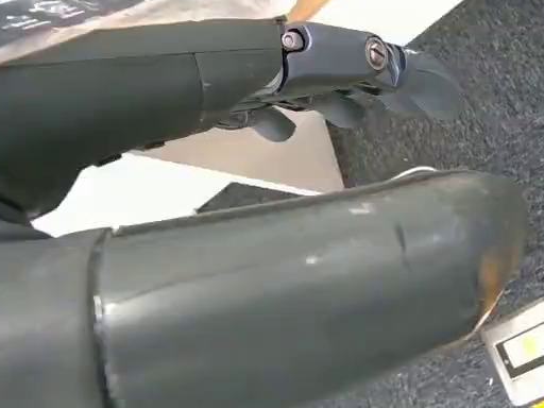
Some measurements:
**Question:** Estimate how far from the lens the spot at pixel (509, 377) is.
**Answer:** 571 millimetres

**Question:** Which is further into the scene, the spot at pixel (543, 379) or the spot at pixel (503, 87)?
**Answer:** the spot at pixel (503, 87)

**Question:** Of the two, the spot at pixel (514, 24) and the spot at pixel (513, 316), which is closest to the camera?
**Answer:** the spot at pixel (513, 316)

**Question:** What distance separates the spot at pixel (503, 87) from the spot at pixel (543, 379)?
**Answer:** 465 millimetres

**Question:** how much deeper in the frame is the spot at pixel (464, 60) than the spot at pixel (527, 347)
**Answer:** 224 millimetres

**Question:** Estimate the true distance between the spot at pixel (513, 316) and the spot at pixel (464, 60).
**Answer:** 466 millimetres

